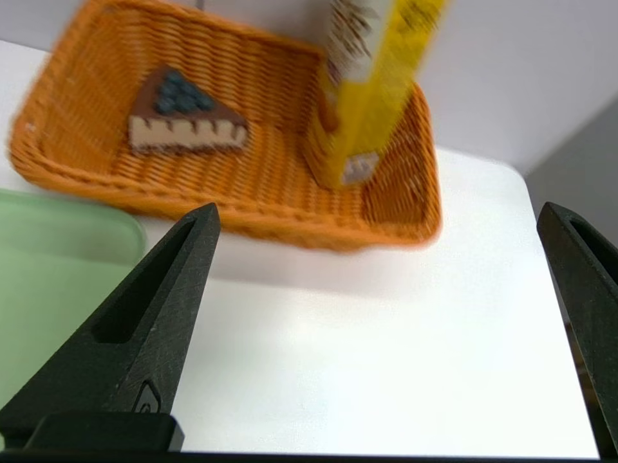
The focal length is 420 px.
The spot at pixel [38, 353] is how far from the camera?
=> ~0.286 meters
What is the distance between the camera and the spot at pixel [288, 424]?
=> ~0.301 meters
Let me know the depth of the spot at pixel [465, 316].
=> ~0.384 meters
